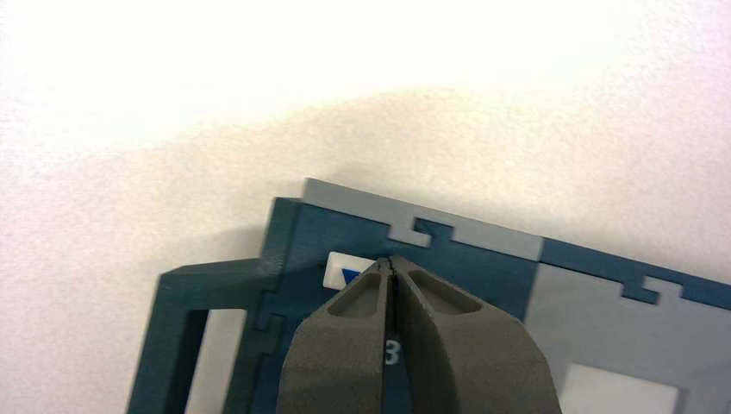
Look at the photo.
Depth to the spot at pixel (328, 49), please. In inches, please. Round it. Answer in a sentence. Relative to the camera, the spot at pixel (328, 49) sits at a depth of 9 in.
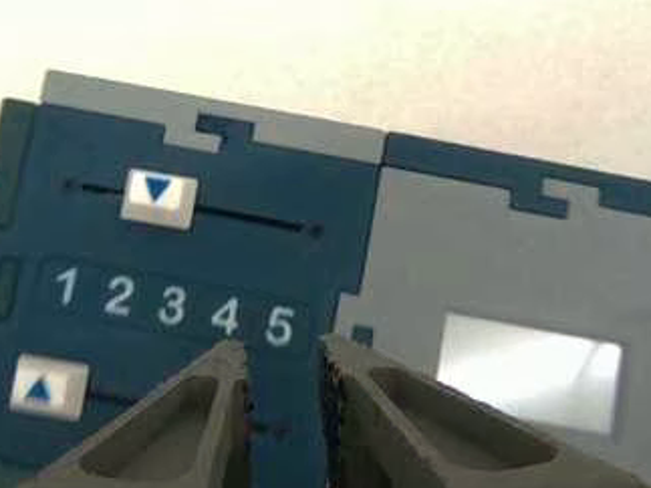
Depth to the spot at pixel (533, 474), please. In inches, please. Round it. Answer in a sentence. Relative to the camera, the spot at pixel (533, 474) sits at a depth of 4 in.
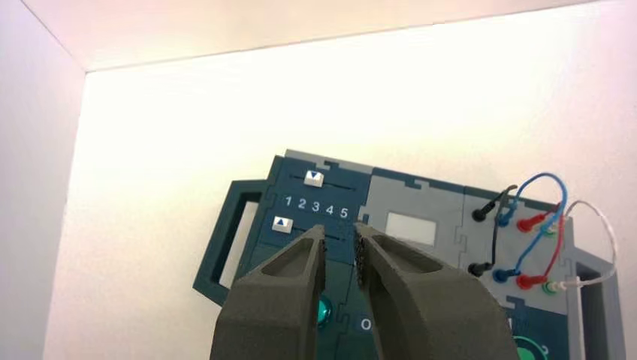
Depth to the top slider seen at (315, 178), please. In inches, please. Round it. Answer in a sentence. Relative to the camera, the top slider seen at (315, 178) sits at a depth of 14 in.
